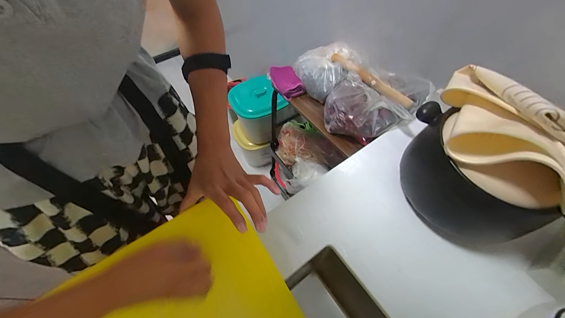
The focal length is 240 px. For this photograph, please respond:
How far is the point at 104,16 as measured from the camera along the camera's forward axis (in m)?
0.191

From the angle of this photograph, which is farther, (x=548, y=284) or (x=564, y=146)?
(x=548, y=284)

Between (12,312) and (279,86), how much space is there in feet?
2.174

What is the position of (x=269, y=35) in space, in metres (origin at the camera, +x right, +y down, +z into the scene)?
(-0.059, -0.578, 1.116)

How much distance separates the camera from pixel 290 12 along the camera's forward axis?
101.3 cm

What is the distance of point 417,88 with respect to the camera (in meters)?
0.576

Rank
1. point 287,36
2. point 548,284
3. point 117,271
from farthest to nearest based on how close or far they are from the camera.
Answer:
point 287,36 > point 548,284 > point 117,271

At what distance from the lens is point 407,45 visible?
0.621m

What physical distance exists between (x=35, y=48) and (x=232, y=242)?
32.1cm

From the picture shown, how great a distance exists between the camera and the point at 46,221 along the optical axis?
36.8 cm

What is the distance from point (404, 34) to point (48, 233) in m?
0.868

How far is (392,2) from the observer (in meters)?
0.676

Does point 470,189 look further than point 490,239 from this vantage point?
No

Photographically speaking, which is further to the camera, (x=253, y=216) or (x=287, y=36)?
(x=287, y=36)

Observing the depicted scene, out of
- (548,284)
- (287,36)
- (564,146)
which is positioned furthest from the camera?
(287,36)

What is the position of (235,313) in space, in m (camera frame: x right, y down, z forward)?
(-0.076, 0.250, 0.385)

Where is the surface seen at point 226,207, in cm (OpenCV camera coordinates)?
(-6.9, 5.9, 29.4)

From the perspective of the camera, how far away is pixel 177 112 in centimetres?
45.3

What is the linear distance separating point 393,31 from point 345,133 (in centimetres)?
33.0

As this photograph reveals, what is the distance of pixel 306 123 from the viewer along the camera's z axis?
1.040 meters

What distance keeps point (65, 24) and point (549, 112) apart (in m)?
0.479

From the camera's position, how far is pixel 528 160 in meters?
0.295

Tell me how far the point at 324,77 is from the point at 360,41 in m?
0.244
